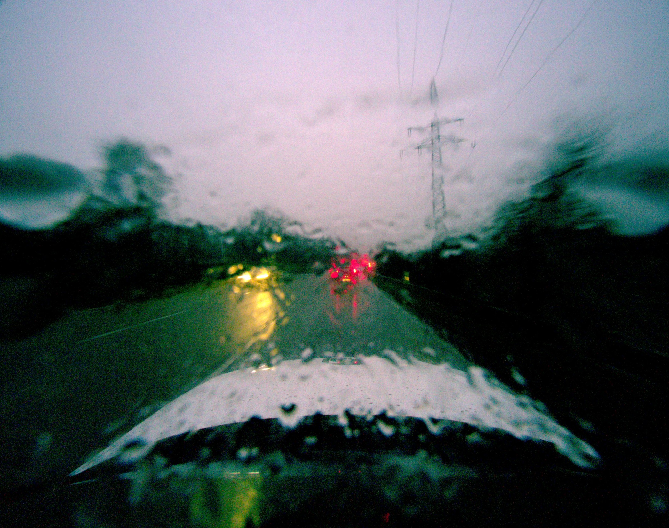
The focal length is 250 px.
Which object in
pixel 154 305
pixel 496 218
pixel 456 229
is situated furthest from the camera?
pixel 456 229

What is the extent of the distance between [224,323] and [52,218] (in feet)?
82.5

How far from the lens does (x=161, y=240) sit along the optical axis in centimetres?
1821

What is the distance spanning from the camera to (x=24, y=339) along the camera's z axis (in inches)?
213

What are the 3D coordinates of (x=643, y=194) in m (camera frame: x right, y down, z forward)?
(7.48, -1.65, 6.15)

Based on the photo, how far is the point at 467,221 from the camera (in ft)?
40.3

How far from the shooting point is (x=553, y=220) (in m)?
7.74

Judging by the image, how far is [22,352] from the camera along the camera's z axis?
459 cm

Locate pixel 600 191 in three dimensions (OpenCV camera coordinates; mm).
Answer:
(7123, -1917, 6830)

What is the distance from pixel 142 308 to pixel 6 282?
3704 mm

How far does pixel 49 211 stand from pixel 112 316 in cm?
2096

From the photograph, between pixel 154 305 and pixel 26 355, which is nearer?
pixel 26 355

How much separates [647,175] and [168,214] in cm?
2248

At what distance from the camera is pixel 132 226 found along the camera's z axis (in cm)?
1602

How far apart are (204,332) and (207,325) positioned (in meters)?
0.75

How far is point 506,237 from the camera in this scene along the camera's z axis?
31.1ft

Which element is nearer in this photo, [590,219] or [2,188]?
[590,219]

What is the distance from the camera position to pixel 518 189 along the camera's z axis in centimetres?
909

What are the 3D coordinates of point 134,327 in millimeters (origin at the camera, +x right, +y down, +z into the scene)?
(-5243, 1635, 6410)

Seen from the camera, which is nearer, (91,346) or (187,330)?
(91,346)

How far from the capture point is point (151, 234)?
16.9m

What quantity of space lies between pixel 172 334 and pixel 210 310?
3.14m

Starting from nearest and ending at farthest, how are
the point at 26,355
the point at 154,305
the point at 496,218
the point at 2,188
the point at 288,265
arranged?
the point at 26,355 < the point at 154,305 < the point at 496,218 < the point at 2,188 < the point at 288,265
